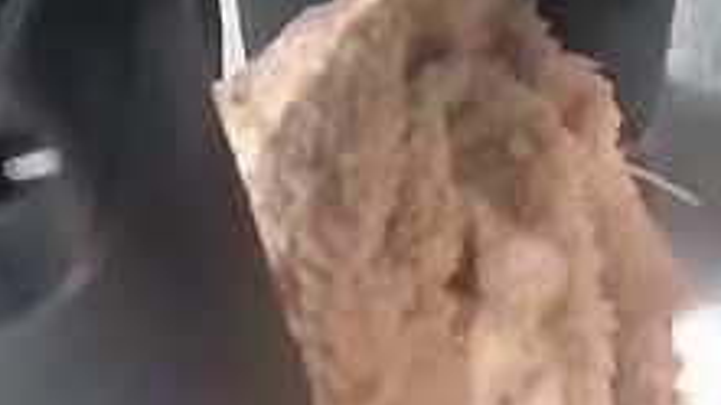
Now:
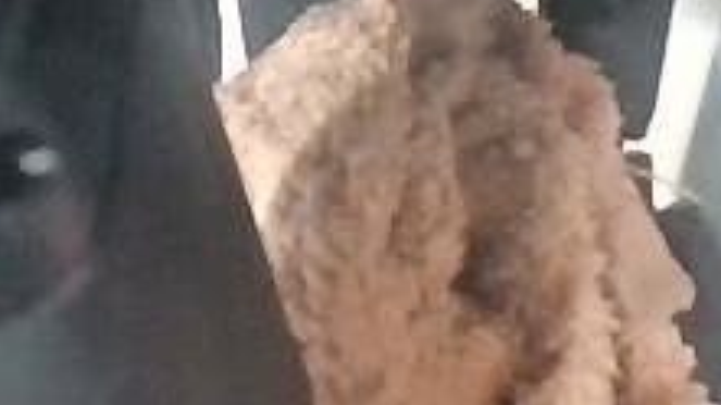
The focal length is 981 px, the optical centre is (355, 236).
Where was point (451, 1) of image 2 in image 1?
moved
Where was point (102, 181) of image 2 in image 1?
on the gripper
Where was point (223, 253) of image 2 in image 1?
on the gripper
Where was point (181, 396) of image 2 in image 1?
on the gripper
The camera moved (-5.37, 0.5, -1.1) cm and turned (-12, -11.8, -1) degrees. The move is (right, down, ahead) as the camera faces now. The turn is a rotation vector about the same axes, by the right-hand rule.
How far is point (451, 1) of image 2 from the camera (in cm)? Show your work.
Same point in image 1: it moved, so can't triangulate
Estimated depth ≈ 10.9 cm
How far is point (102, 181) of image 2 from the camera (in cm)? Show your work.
Same point in image 1: it moves with the camera, so can't triangulate
Estimated depth ≈ 5.8 cm
